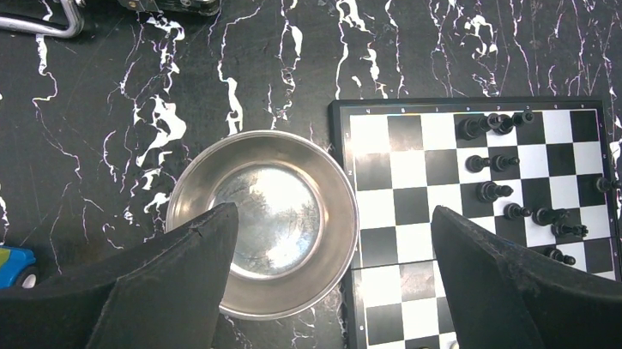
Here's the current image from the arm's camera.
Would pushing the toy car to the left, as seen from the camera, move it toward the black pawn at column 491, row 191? no
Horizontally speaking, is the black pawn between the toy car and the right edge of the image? yes
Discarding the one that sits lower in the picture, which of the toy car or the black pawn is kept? the black pawn
